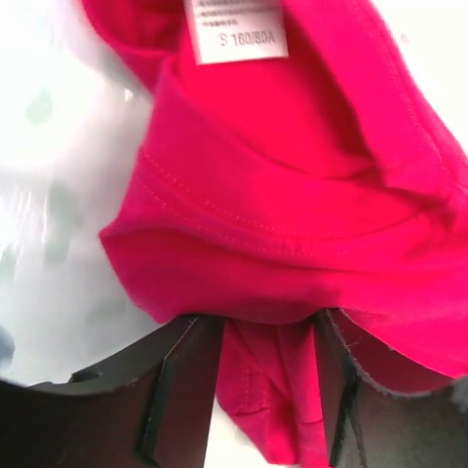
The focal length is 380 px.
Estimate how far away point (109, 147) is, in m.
0.122
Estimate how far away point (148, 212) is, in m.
0.113
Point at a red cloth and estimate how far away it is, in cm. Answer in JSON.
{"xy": [302, 184], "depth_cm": 12.6}
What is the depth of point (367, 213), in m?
0.133
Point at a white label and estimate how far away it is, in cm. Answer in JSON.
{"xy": [230, 29], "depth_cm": 11.4}
